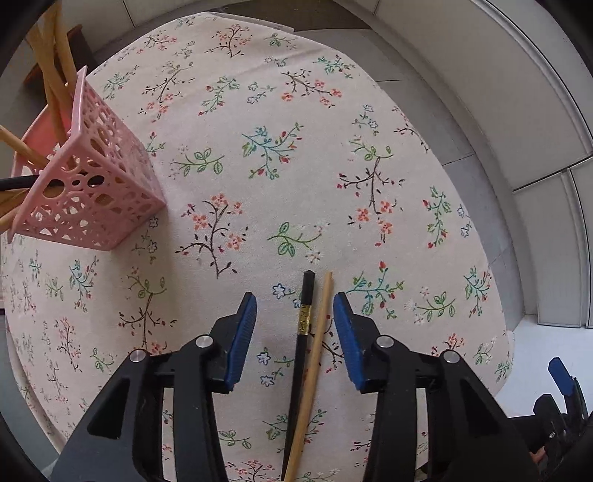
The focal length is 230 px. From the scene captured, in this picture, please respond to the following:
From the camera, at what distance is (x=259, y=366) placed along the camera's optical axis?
13.9 centimetres

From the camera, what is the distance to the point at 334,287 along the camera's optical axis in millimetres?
151

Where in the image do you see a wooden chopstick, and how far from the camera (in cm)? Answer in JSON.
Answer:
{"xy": [313, 365], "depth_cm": 13.9}

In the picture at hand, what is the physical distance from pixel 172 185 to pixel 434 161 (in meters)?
0.22

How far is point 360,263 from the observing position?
0.15 meters

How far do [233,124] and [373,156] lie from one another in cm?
11.5

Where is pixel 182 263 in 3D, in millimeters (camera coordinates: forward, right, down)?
(145, -79, 14)

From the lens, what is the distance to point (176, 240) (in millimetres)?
146

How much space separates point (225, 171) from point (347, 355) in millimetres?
142

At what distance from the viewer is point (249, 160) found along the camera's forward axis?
0.520ft

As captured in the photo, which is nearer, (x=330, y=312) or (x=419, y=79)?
(x=330, y=312)

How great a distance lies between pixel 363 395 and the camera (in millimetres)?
142

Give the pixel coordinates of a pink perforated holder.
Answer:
(83, 185)

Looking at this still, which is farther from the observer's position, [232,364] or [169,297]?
[169,297]

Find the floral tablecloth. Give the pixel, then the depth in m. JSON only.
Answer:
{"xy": [259, 167], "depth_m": 0.158}

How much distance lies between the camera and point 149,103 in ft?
0.52

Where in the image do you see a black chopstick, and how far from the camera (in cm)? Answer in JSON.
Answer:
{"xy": [302, 349], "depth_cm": 14.1}

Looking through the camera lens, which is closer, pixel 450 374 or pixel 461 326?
pixel 450 374

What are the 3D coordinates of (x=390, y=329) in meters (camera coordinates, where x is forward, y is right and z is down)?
(0.150, 0.069, 0.063)

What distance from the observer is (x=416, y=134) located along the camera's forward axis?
17.7cm

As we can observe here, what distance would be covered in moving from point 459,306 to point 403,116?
18.2 centimetres
